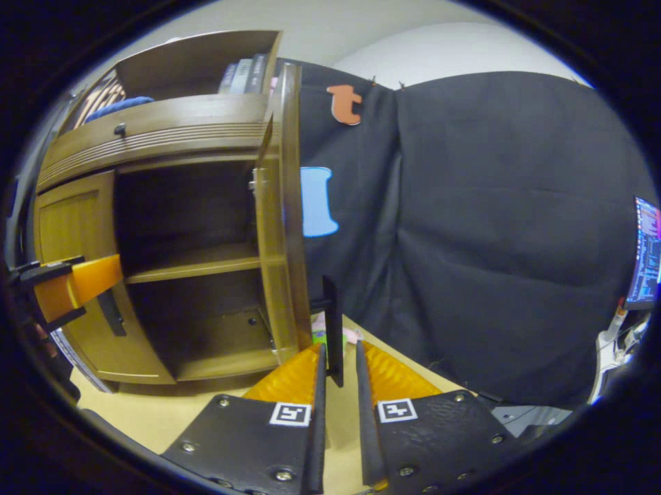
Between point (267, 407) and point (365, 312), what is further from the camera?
point (365, 312)

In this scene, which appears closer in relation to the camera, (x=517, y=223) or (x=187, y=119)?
(x=187, y=119)

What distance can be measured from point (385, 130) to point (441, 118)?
288 millimetres

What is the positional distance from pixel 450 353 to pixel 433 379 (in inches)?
19.73

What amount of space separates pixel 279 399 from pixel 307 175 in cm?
82.2

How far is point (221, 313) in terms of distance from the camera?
0.677 metres

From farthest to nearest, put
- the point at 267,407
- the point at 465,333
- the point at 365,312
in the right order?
the point at 365,312 → the point at 465,333 → the point at 267,407

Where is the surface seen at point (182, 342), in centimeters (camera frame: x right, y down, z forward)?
(-45.3, 32.0, 49.5)

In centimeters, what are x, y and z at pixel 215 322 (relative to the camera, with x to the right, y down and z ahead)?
(-39.2, 28.3, 63.0)

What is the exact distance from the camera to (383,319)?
3.564 feet

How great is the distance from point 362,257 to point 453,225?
42.7 centimetres

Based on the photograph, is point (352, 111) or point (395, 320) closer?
point (352, 111)

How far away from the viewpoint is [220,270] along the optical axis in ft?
1.141

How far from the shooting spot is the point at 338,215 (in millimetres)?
877

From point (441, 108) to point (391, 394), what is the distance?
1.133 m

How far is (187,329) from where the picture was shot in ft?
1.852

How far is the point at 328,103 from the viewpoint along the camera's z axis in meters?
0.787

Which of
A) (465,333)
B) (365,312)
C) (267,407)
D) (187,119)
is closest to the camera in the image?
(267,407)

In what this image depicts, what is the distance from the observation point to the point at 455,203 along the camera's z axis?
0.757 m

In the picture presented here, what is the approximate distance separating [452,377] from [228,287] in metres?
1.082

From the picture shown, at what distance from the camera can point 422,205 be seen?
89.2cm

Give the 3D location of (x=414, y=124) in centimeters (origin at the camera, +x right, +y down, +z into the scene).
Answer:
(40.5, -68.8, 86.5)

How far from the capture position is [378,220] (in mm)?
984
